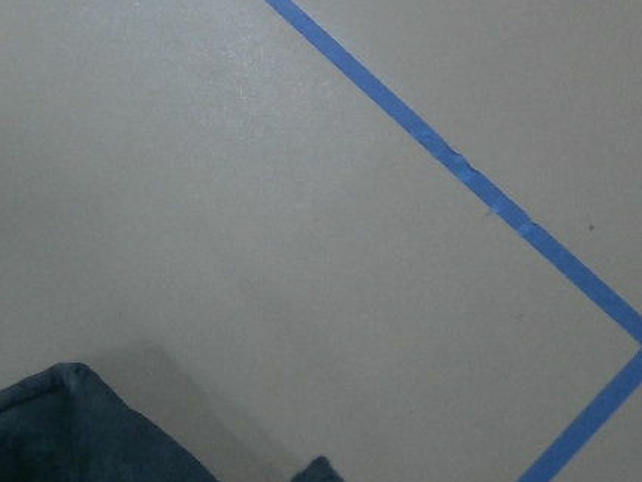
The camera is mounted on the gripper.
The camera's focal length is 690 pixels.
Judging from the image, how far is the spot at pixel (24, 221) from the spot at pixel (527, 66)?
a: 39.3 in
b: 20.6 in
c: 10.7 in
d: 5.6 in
c
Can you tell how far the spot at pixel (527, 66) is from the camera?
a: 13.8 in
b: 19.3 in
a
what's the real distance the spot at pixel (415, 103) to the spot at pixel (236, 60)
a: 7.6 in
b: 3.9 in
b
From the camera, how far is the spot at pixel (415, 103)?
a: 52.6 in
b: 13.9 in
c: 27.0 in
b
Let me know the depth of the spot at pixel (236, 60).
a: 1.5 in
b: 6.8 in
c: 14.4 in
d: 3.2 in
c
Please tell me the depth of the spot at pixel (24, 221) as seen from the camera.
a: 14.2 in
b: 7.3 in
a
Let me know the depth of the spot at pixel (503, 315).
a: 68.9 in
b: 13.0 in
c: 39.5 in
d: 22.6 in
b
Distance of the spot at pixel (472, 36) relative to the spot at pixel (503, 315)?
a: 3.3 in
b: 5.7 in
b
